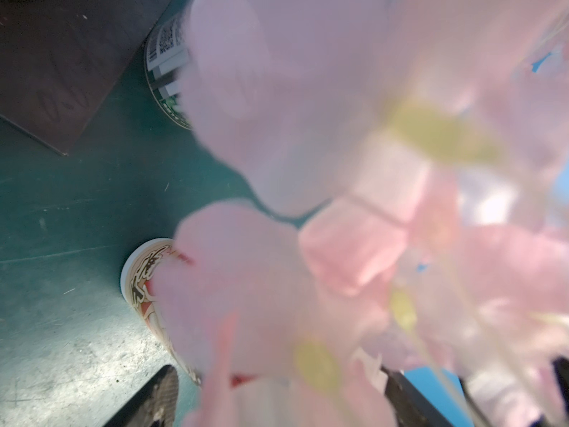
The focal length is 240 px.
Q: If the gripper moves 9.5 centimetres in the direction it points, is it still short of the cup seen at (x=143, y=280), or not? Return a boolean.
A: false
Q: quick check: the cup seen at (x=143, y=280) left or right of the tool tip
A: left
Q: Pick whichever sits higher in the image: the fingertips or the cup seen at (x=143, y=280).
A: the cup seen at (x=143, y=280)
